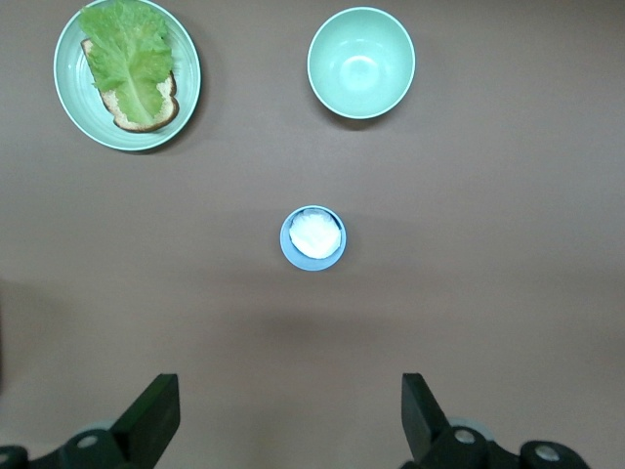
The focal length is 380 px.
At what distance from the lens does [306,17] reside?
1.701 ft

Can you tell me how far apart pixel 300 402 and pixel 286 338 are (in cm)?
10.7

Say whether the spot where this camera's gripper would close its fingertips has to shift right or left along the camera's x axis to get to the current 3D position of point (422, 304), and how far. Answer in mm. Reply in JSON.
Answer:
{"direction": "right", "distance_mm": 171}

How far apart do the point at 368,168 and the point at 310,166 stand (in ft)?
0.276

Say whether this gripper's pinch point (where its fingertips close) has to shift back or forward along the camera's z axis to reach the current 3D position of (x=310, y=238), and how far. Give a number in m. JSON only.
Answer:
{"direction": "forward", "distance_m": 0.392}

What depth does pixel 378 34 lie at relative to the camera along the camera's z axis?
49.6cm

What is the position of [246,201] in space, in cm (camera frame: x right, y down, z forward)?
(-10.1, -5.4, 55.4)

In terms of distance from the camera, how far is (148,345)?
0.587 metres

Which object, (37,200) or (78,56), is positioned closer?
(78,56)

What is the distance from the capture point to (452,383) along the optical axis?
1.917ft

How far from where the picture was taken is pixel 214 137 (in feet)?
1.780

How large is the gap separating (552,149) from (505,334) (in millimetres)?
281

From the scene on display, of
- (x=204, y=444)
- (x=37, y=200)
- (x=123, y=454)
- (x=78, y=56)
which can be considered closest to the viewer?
(x=123, y=454)

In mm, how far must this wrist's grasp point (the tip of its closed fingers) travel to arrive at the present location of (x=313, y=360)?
438

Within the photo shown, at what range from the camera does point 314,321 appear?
57.6 cm

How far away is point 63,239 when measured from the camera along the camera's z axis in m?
0.567

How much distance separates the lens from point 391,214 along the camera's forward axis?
1.810 ft

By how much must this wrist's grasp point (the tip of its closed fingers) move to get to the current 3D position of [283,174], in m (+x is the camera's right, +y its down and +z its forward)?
(-0.036, -0.155, 0.383)

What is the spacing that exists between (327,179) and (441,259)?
206mm

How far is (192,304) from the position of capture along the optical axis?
22.68 inches

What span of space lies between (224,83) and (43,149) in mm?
285

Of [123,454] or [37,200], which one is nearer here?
[123,454]

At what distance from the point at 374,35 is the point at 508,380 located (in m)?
0.543

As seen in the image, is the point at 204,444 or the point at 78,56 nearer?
the point at 78,56

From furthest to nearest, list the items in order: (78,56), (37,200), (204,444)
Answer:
1. (204,444)
2. (37,200)
3. (78,56)

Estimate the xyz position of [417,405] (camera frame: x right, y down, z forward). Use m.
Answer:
(0.034, 0.055, 0.124)

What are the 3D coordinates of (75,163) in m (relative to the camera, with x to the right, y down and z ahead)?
(-0.353, -0.110, 0.552)
